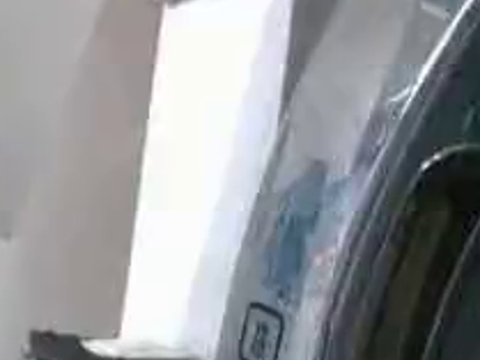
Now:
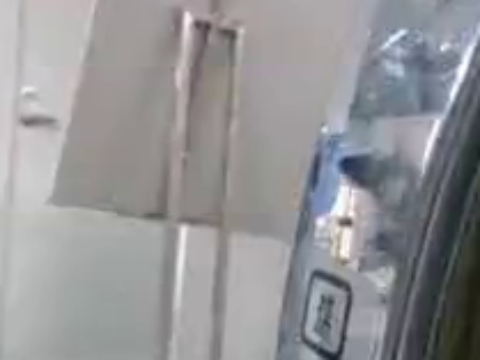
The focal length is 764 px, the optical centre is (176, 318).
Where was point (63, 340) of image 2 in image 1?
out of view
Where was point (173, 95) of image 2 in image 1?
out of view
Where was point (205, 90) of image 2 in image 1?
out of view
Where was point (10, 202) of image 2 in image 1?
out of view
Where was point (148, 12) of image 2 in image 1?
out of view
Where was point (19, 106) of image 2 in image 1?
out of view
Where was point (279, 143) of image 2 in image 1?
out of view
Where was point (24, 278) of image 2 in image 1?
out of view
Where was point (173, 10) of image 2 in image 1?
out of view
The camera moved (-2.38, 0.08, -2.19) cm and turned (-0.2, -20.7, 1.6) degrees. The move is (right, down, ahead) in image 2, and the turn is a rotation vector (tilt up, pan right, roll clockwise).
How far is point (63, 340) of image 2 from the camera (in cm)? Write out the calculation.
Same point in image 1: out of view, so can't triangulate
Estimated depth ≈ 341.4 cm
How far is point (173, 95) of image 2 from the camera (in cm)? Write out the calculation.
Same point in image 1: out of view, so can't triangulate
Estimated depth ≈ 143.7 cm
